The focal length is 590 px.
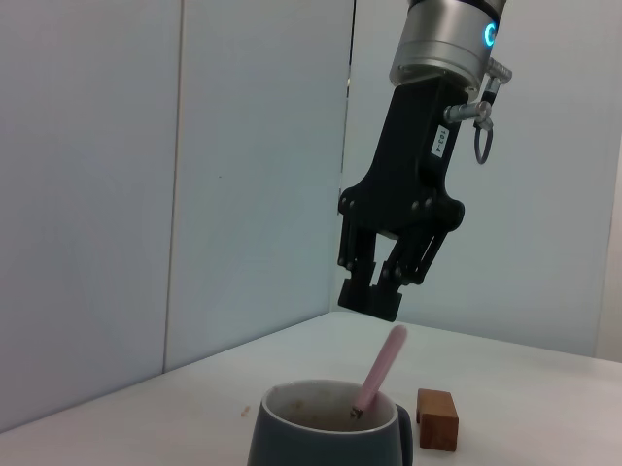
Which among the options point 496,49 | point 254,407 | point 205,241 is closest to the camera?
point 254,407

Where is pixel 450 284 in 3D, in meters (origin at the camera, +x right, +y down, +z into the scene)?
(0.224, 0.076, 0.910)

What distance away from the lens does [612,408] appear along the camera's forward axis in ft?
2.041

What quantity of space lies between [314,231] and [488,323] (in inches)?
11.61

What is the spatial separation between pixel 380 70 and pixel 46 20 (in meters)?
0.575

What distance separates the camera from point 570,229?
839mm

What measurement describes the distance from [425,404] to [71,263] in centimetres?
32.7

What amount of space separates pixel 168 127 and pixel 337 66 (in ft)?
1.301

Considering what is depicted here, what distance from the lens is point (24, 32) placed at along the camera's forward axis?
0.447 metres

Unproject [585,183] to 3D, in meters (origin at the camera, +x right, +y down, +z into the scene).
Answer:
(0.389, -0.073, 0.827)

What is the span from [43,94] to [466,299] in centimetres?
65.9

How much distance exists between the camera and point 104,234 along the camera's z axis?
53.9cm

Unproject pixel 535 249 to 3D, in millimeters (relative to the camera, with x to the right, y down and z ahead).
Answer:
(332, 21, 858)

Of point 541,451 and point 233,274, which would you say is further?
point 233,274

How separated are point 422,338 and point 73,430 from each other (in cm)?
50.8

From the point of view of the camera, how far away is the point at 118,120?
0.537 metres

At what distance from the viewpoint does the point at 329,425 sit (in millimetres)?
368

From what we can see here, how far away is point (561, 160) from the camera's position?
0.836 m

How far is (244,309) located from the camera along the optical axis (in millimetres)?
757

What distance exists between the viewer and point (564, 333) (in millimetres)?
850

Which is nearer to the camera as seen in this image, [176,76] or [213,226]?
[176,76]

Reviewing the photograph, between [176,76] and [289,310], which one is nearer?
[176,76]

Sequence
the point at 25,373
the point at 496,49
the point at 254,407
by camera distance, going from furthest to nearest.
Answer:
the point at 496,49 → the point at 254,407 → the point at 25,373
